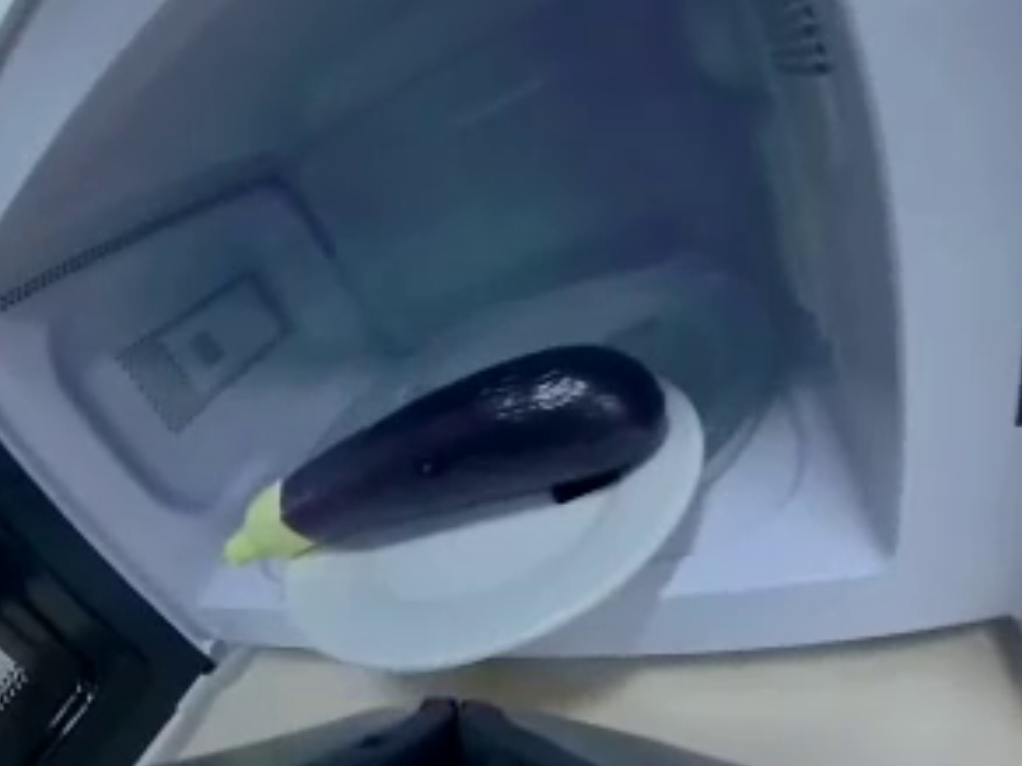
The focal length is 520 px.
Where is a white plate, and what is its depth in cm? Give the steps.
Location: (467, 592)
Edges: (317, 646), (703, 464)
Size in pixels = √((703 - 317)² + (646 - 464)²) = 427 px
Physical size ≈ 12.3 cm
Depth = focal length · physical size / size in pixels = 520 · 12.3 / 427 = 15.0 cm
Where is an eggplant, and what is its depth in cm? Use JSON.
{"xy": [561, 417], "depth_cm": 14.6}
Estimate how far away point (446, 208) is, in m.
0.34
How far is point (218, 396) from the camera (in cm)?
30.5
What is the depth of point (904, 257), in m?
0.07
